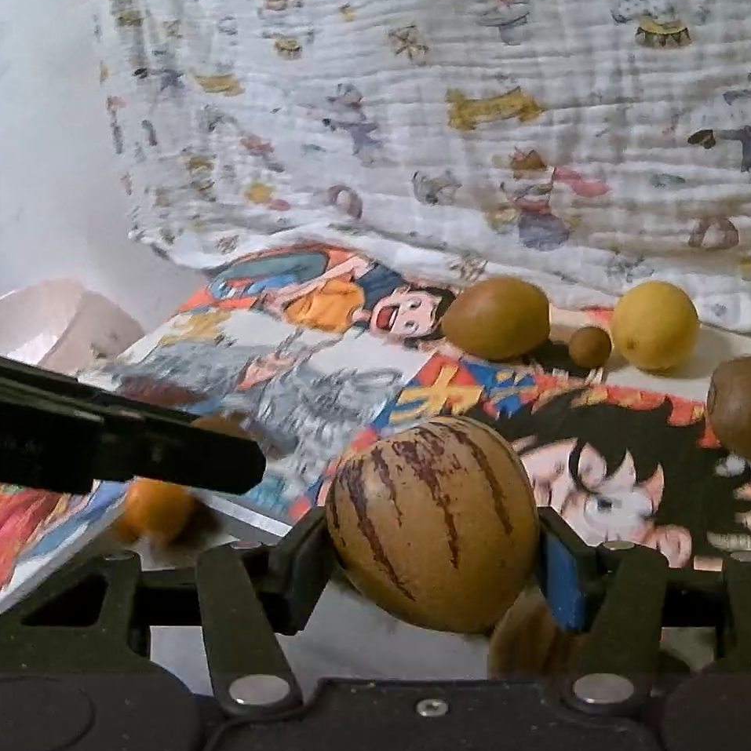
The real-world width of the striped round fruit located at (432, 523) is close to 4 cm.
